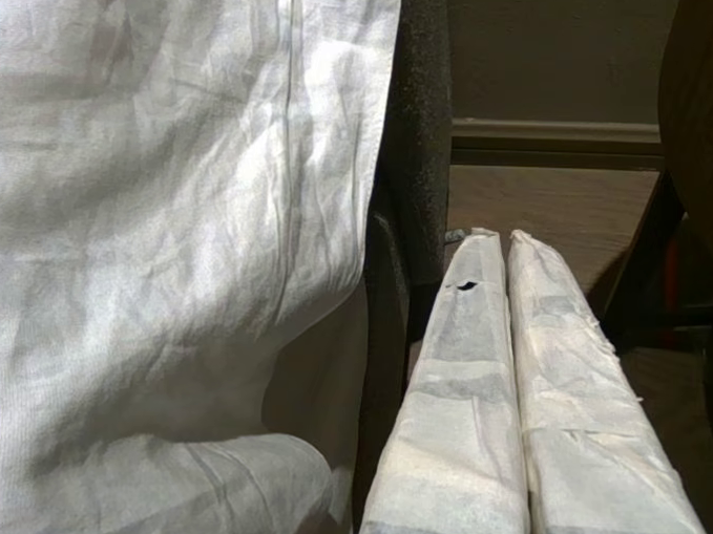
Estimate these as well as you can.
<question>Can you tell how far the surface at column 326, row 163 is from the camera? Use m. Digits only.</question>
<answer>0.237</answer>
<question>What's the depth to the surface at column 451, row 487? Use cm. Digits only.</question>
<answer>7.6</answer>
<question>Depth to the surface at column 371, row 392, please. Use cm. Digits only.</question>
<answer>47.2</answer>
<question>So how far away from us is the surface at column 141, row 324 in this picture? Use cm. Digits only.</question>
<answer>17.3</answer>
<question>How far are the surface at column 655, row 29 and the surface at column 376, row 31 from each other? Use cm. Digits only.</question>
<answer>55.6</answer>
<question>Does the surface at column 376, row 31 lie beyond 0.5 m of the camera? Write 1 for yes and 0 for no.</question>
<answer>0</answer>
